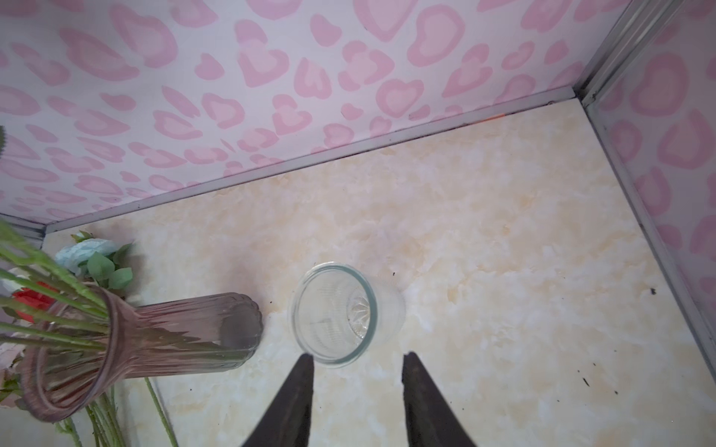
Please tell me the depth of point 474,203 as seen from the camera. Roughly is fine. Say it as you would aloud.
Thirty-seven centimetres
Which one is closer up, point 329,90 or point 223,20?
Point 223,20
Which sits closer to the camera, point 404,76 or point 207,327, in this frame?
Point 207,327
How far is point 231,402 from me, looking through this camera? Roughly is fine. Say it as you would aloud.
Thirty-seven centimetres
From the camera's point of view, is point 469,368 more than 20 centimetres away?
Yes
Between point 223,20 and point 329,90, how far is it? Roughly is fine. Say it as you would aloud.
Fourteen centimetres
